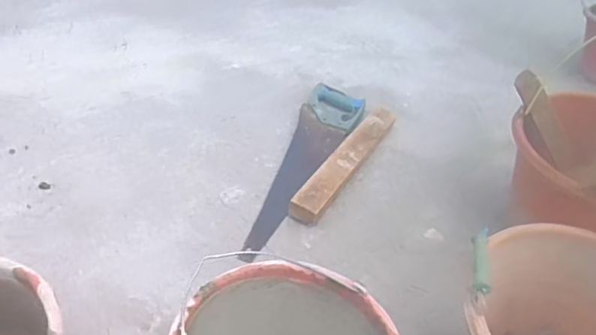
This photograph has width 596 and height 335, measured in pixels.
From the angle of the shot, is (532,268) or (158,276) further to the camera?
(158,276)

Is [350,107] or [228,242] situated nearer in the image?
[228,242]

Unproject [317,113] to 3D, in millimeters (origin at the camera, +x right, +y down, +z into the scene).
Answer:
(46, -124, 1199)

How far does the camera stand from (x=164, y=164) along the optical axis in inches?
41.58

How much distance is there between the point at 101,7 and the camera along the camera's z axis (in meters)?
1.622

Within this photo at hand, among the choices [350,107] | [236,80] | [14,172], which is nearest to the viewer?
[14,172]

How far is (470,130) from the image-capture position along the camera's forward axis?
45.96 inches

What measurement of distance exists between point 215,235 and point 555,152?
601 mm

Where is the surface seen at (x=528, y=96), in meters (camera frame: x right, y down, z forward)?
(0.379, -0.117, 0.853)

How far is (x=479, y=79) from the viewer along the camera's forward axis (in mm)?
1294

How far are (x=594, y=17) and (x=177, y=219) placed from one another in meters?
1.288

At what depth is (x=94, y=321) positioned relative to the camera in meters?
0.766

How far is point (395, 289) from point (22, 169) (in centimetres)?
76.2

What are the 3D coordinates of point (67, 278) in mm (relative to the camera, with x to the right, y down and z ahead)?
(-370, 178, 830)

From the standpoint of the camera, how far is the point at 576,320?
2.240 feet

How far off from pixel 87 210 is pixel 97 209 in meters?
0.017

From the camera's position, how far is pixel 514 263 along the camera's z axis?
0.726 meters

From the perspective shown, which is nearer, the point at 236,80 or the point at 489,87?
the point at 489,87

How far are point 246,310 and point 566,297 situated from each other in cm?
42.3

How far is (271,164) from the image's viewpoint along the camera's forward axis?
107.3 centimetres

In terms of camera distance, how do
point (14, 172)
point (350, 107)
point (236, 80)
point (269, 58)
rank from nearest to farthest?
point (14, 172)
point (350, 107)
point (236, 80)
point (269, 58)

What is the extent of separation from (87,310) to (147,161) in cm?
36.3

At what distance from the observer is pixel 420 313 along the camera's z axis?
31.15 inches
